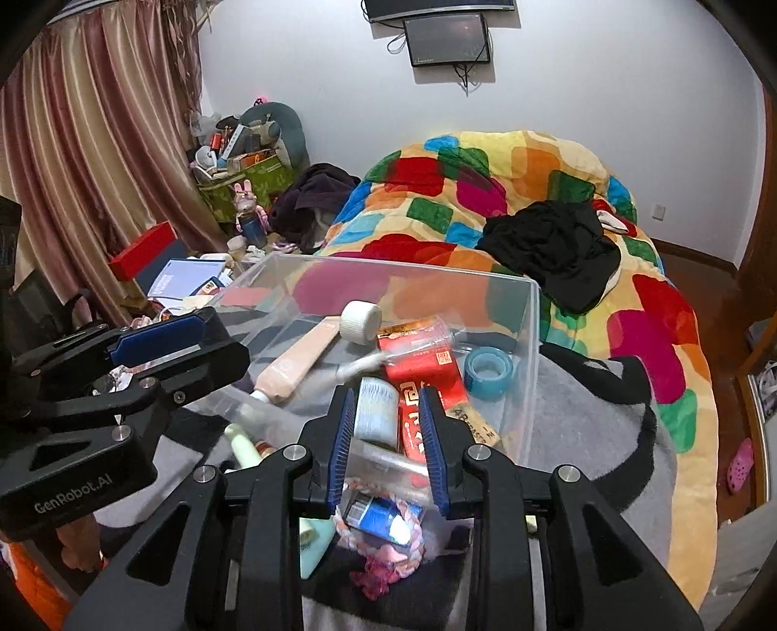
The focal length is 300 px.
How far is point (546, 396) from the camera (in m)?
0.20
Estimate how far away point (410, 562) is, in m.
0.12
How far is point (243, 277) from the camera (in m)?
0.26
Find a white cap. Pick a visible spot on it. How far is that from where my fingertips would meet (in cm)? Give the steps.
Where the fingertips would meet: at (384, 405), depth ≈ 12.9 cm
White cap: at (360, 321), depth ≈ 25.3 cm
Ahead = object depth − fingertip depth = 25.3 − 12.9 = 12.4 cm
Right of the fingertips ≈ -2.0 cm
Down from the fingertips ≈ -3.8 cm
Distance = √(ahead² + right² + down²) = √(12.4² + (-2.0)² + (-3.8)²) = 13.1 cm
